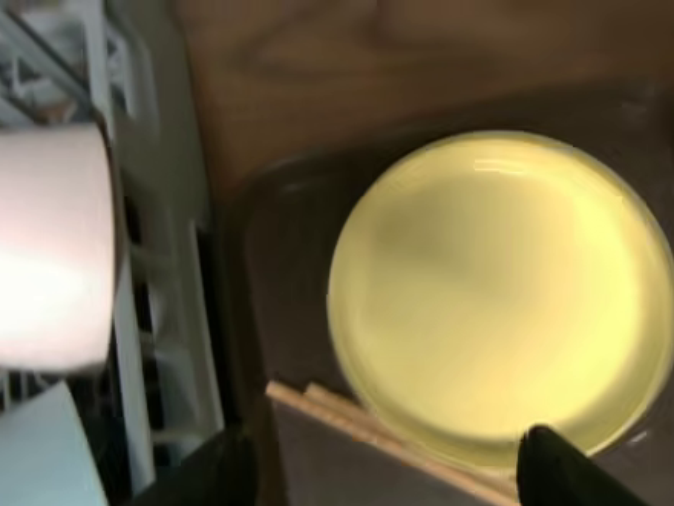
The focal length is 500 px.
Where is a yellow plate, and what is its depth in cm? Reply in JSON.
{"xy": [504, 289], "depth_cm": 28.7}
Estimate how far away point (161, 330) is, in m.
0.226
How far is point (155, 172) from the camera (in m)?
0.253
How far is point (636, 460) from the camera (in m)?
0.263
